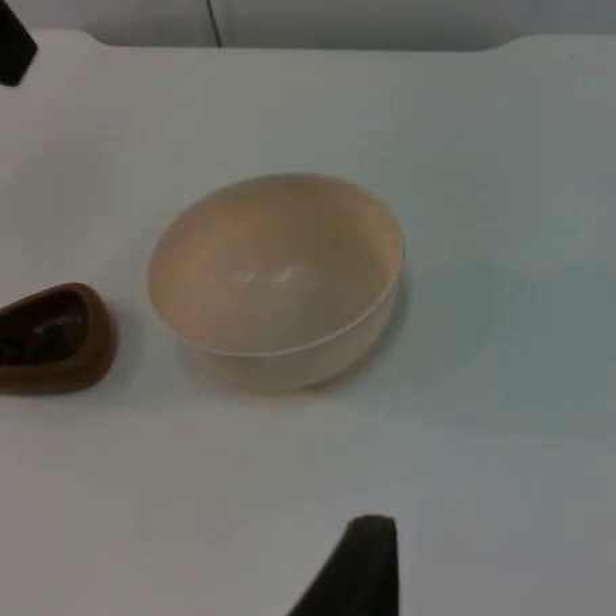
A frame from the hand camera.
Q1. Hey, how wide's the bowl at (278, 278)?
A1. 5.5 inches.

